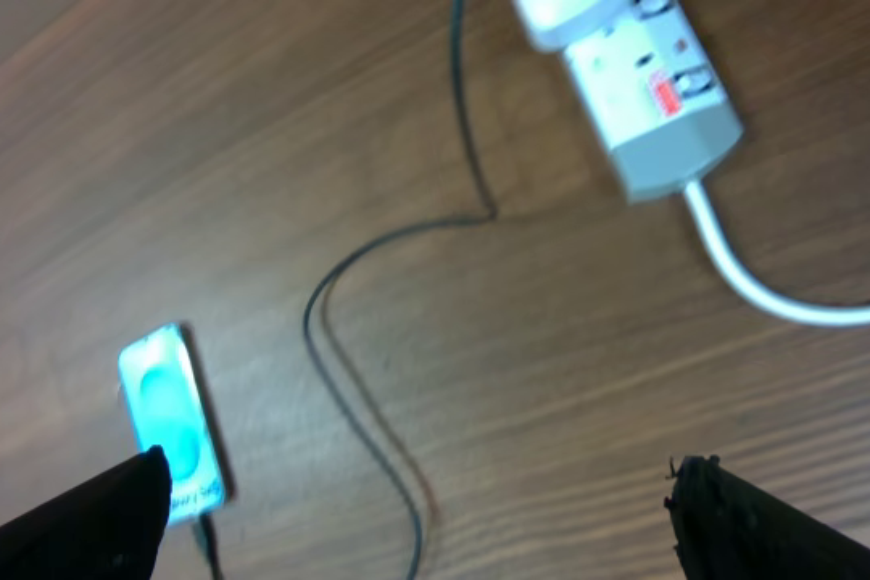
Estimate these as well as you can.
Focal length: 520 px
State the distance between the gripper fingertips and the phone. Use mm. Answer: 377 millimetres.
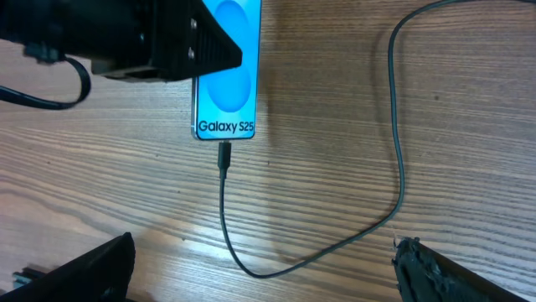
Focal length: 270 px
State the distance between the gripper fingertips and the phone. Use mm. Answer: 168 millimetres.
